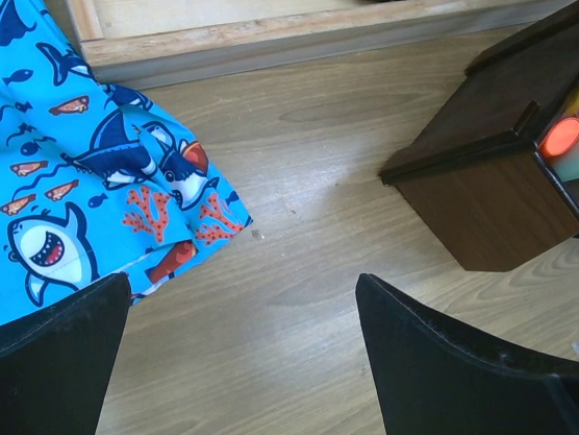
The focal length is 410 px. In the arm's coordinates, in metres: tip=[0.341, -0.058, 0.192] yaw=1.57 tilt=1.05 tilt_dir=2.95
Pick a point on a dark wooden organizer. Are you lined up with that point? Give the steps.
Dark wooden organizer: pixel (475, 175)
Spot straight below the gripper: (180, 287)
Error right in the picture ≈ 0.203 m
Error up in the picture ≈ 0.080 m
Picture right, in the arm's axes = (cos(yaw), sin(yaw)) = (cos(1.57), sin(1.57)) = (0.001, 1.000)
Picture up, in the arm's axes = (-sin(yaw), cos(yaw)) = (-1.000, 0.001)
Move = error right * picture right + error up * picture up = 0.203 * (0.001, 1.000) + 0.080 * (-1.000, 0.001) = (-0.080, 0.203) m
Target = tip + move = (0.341, -0.058) + (-0.080, 0.203) = (0.261, 0.145) m
Length of the move = sqrt((-0.080)^2 + 0.203^2) = 0.218 m
Lined up (within 0.02 m)? 0.218 >= 0.02, so no
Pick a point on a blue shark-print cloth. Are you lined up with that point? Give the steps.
Blue shark-print cloth: pixel (63, 180)
Spot straight below the gripper: (180, 287)
Error right in the picture ≈ -0.085 m
Error up in the picture ≈ 0.075 m
Picture right, in the arm's axes = (cos(yaw), sin(yaw)) = (cos(1.57), sin(1.57)) = (0.001, 1.000)
Picture up, in the arm's axes = (-sin(yaw), cos(yaw)) = (-1.000, 0.001)
Move = error right * picture right + error up * picture up = -0.085 * (0.001, 1.000) + 0.075 * (-1.000, 0.001) = (-0.075, -0.085) m
Target = tip + move = (0.341, -0.058) + (-0.075, -0.085) = (0.266, -0.143) m
Length of the move = sqrt((-0.075)^2 + (-0.085)^2) = 0.113 m
Lined up (within 0.02 m)? 0.113 >= 0.02, so no
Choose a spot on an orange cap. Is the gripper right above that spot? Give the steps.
Orange cap: pixel (562, 136)
Spot straight below the gripper: (180, 287)
Error right in the picture ≈ 0.215 m
Error up in the picture ≈ 0.090 m
Picture right, in the arm's axes = (cos(yaw), sin(yaw)) = (cos(1.57), sin(1.57)) = (0.001, 1.000)
Picture up, in the arm's axes = (-sin(yaw), cos(yaw)) = (-1.000, 0.001)
Move = error right * picture right + error up * picture up = 0.215 * (0.001, 1.000) + 0.090 * (-1.000, 0.001) = (-0.090, 0.215) m
Target = tip + move = (0.341, -0.058) + (-0.090, 0.215) = (0.251, 0.157) m
Length of the move = sqrt((-0.090)^2 + 0.215^2) = 0.233 m
Lined up (within 0.02 m)? 0.233 >= 0.02, so no
